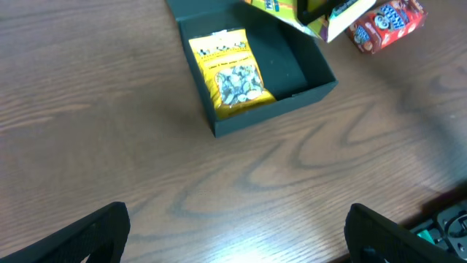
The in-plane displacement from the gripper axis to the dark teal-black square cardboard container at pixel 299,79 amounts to 12.0 centimeters to the right and 3.5 centimeters down.
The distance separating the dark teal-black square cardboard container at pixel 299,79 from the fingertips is 39.5 centimeters.
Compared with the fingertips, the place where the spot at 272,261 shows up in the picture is lower.
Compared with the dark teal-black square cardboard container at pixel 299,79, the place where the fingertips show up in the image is lower.
